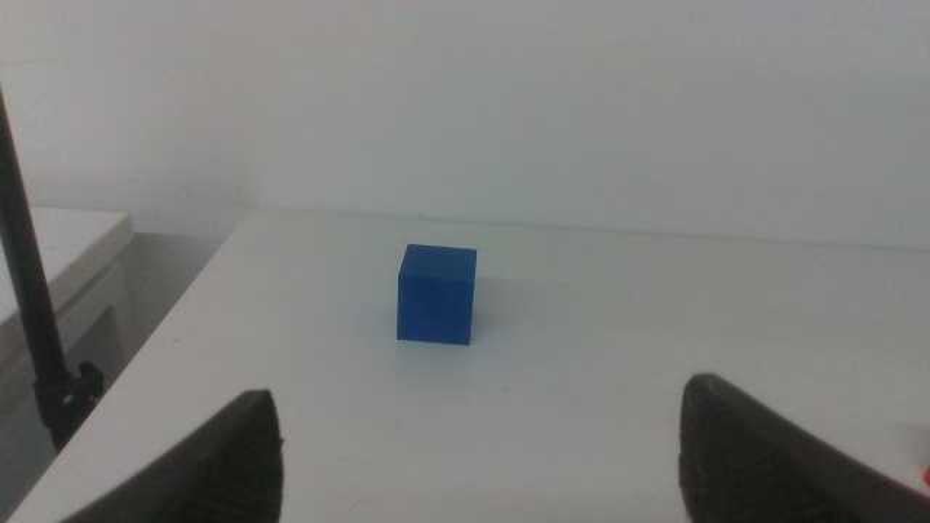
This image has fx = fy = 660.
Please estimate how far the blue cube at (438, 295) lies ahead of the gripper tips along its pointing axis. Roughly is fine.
30cm

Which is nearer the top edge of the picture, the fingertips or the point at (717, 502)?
The fingertips

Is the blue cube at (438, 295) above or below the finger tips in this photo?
Above

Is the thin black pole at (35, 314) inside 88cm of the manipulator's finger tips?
Yes

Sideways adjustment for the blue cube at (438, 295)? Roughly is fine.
2cm to the left

